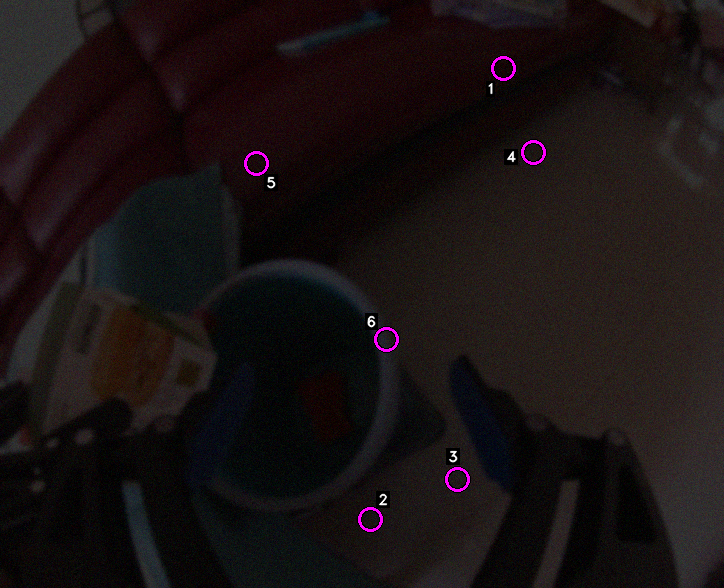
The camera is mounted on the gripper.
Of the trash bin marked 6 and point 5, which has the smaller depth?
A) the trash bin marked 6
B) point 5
A) the trash bin marked 6
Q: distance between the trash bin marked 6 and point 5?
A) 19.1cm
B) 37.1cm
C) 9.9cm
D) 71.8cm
B) 37.1cm
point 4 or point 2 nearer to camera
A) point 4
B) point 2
B) point 2
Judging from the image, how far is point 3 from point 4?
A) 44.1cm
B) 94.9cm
B) 94.9cm
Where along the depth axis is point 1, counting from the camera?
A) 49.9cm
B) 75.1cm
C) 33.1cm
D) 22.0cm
A) 49.9cm
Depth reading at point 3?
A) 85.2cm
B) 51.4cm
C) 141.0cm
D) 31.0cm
B) 51.4cm
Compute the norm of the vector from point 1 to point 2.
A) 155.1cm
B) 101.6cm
B) 101.6cm
